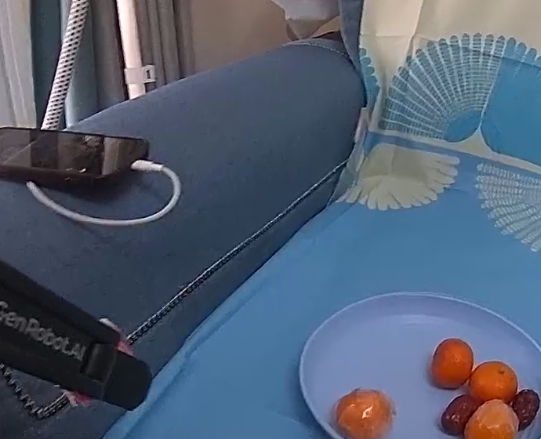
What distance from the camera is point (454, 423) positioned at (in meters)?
0.375

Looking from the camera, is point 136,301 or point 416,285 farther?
point 416,285

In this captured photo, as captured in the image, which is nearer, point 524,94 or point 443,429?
point 443,429

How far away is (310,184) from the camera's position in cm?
67.2

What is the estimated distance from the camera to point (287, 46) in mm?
814

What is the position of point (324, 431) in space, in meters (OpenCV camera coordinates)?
(0.036, 0.148, 0.391)

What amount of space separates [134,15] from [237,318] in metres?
0.606

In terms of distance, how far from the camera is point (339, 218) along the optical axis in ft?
2.205

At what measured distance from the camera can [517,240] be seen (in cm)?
62.0

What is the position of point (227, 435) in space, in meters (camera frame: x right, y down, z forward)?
(-0.032, 0.149, 0.391)

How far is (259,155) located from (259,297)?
0.472 ft

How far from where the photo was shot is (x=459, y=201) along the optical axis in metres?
0.698

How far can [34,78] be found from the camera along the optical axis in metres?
1.015

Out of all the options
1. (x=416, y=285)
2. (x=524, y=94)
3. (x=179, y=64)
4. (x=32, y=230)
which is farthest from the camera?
(x=179, y=64)

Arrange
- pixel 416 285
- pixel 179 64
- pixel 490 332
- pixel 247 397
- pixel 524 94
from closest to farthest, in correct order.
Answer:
1. pixel 247 397
2. pixel 490 332
3. pixel 416 285
4. pixel 524 94
5. pixel 179 64

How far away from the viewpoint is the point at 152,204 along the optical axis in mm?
434

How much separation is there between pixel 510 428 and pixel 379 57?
0.546 meters

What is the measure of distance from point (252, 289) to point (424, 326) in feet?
0.523

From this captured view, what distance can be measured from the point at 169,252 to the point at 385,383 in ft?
0.650

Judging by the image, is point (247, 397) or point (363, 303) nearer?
point (247, 397)

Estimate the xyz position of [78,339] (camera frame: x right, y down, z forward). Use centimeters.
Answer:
(-4.0, 2.3, 11.6)

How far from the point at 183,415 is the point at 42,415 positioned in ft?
0.353

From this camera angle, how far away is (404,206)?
27.52 inches
